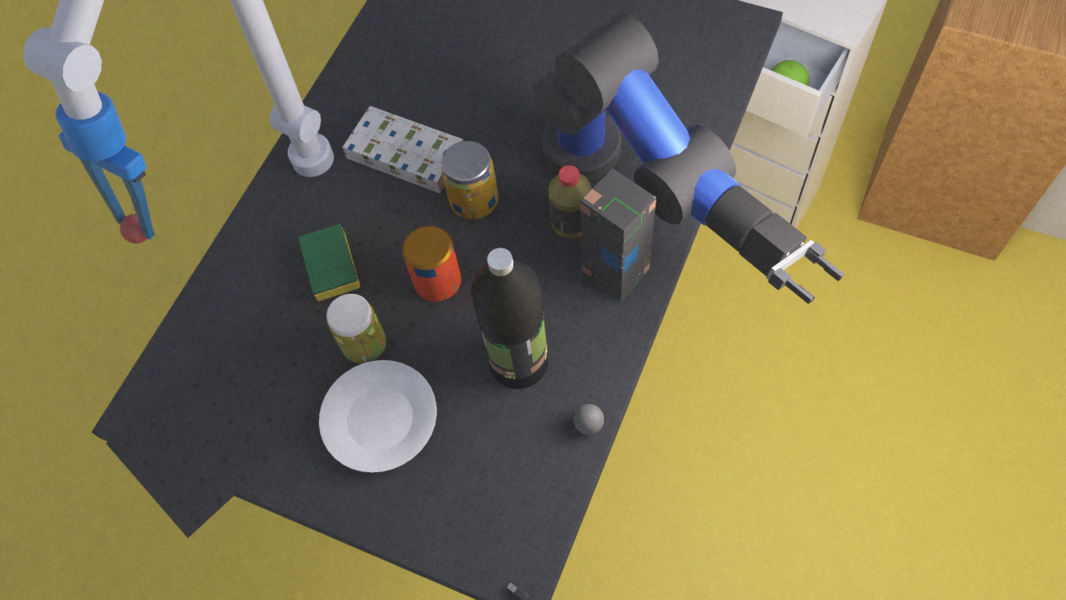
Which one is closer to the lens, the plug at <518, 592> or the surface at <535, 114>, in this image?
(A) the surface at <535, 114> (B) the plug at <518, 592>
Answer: (B) the plug at <518, 592>
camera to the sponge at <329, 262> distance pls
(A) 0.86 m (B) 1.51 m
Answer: (B) 1.51 m
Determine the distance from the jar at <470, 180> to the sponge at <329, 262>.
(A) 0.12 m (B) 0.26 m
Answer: (B) 0.26 m
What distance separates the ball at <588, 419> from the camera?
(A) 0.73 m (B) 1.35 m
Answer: (B) 1.35 m
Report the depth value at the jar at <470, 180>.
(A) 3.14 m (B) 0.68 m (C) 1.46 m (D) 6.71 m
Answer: (C) 1.46 m
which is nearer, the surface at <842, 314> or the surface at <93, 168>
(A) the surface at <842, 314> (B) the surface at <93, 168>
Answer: (B) the surface at <93, 168>
